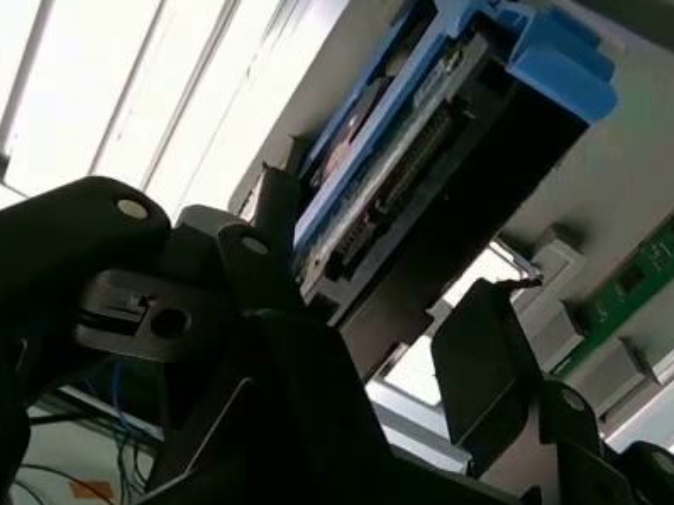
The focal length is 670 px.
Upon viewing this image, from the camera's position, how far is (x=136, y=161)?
0.284 meters

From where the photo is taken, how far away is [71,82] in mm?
270

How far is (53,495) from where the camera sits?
135.1 cm

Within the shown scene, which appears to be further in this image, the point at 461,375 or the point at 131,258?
the point at 461,375

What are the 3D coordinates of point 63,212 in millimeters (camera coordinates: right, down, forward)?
(-40, -6, 97)

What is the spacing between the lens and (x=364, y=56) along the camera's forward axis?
0.825ft

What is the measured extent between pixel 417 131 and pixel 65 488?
1446mm

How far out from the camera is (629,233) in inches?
10.93

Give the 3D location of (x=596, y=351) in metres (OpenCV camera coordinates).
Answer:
(0.117, 0.045, 0.301)

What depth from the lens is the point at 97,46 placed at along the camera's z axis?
10.32 inches

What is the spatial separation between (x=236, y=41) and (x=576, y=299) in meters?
0.177

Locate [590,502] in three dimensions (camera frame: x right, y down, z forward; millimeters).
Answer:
(33, 33, 86)

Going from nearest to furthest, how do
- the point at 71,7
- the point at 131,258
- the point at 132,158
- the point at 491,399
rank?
the point at 131,258
the point at 491,399
the point at 71,7
the point at 132,158

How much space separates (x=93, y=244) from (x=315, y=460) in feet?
0.150

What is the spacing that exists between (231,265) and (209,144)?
182 mm

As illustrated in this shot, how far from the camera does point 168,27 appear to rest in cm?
25.8

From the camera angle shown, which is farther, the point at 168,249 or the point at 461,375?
the point at 461,375

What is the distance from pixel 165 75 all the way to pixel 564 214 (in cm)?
16.8

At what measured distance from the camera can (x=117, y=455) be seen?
1291 mm

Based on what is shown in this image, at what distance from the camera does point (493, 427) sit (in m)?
0.121

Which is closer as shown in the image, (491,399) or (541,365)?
(491,399)

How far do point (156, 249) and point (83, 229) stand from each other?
13 mm

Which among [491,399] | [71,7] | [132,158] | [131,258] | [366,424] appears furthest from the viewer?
[132,158]
